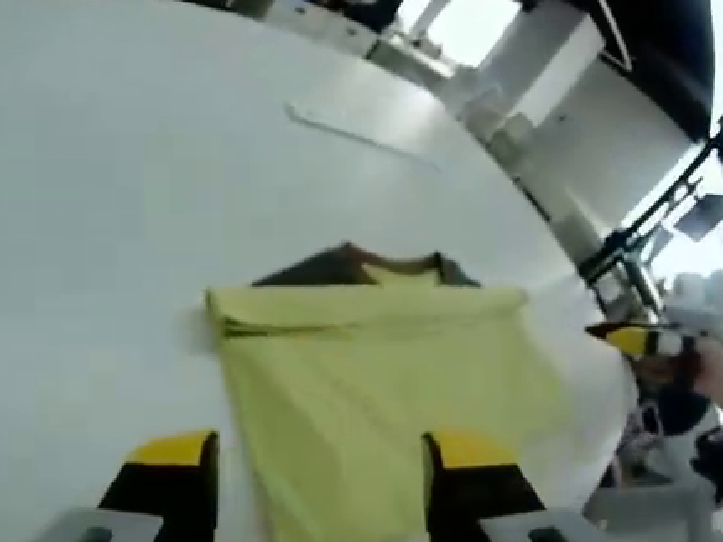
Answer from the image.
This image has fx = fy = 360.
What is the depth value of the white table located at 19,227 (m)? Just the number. 0.148
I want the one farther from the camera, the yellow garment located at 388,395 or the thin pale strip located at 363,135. thin pale strip
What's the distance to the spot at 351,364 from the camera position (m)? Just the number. 0.228
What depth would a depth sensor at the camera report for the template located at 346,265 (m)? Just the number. 0.291
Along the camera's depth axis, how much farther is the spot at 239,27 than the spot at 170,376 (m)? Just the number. 0.491
